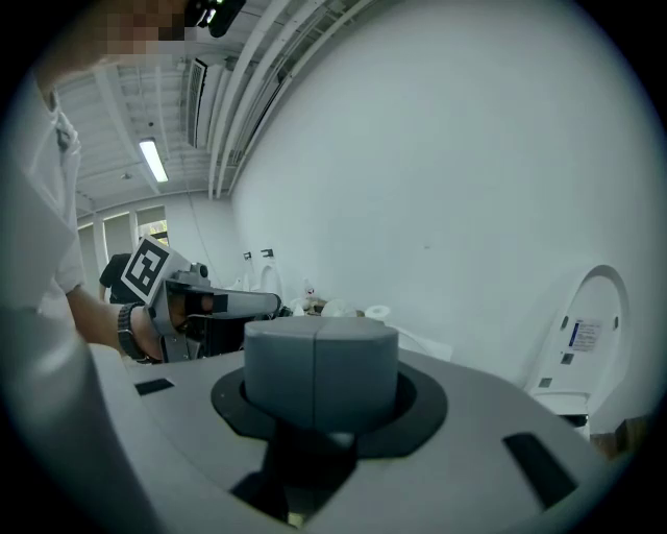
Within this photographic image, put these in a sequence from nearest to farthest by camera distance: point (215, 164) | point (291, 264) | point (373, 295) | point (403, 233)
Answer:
point (403, 233), point (373, 295), point (291, 264), point (215, 164)

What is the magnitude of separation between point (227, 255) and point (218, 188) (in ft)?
4.695

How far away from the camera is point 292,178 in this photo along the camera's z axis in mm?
1206

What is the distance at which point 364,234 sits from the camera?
83.4 centimetres

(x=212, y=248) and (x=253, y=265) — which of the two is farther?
(x=212, y=248)

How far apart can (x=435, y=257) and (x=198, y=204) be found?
4.191 m

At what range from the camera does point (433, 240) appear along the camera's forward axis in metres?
0.585

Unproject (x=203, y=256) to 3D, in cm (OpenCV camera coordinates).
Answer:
(-276.4, -19.0, 284.0)

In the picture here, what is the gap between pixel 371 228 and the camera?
0.792 metres

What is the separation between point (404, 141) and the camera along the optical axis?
552 millimetres

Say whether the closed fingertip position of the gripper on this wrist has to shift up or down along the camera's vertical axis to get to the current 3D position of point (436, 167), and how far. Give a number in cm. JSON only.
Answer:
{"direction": "up", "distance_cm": 43.9}

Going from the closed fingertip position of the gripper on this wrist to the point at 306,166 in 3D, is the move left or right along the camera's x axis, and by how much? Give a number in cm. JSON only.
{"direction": "left", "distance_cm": 18.0}

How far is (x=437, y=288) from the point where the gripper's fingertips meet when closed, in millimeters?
684

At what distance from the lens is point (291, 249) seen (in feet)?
4.737

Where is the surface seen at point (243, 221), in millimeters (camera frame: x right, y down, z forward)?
(-1577, -767, 2529)

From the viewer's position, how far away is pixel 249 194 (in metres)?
2.057

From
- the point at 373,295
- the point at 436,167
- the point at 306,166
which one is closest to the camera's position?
the point at 436,167

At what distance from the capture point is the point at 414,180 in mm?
581

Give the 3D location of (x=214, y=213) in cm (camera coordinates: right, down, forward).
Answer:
(-263.3, -115.0, 294.3)

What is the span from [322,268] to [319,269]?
1.69 inches

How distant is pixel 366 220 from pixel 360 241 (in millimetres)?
122

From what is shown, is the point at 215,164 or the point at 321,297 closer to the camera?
the point at 321,297

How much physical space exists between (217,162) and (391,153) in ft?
8.666

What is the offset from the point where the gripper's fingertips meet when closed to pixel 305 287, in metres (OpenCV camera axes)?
(-0.195, 0.119, 1.080)

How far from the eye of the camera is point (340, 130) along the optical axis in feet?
2.513

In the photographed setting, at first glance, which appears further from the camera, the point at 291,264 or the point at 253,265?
the point at 253,265

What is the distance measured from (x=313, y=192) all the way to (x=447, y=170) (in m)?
0.837
